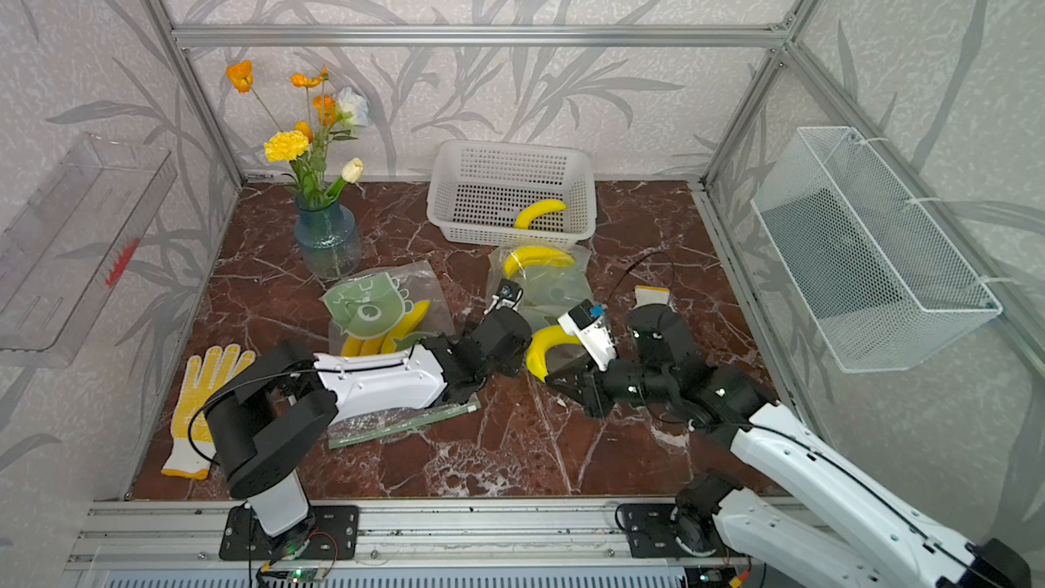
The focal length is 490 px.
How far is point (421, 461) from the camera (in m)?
0.82
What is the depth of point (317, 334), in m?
0.96
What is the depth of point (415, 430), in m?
0.85
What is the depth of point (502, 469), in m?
0.81
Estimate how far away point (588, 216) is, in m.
1.02
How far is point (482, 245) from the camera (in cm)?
110.3
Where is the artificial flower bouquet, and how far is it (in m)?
(315, 188), 0.955 m
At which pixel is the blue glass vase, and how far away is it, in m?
(327, 238), 0.966 m
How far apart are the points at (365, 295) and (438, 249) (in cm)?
20.8
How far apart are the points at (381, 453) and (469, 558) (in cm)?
20.4
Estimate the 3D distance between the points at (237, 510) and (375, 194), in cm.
69.4
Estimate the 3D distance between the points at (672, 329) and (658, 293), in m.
0.47
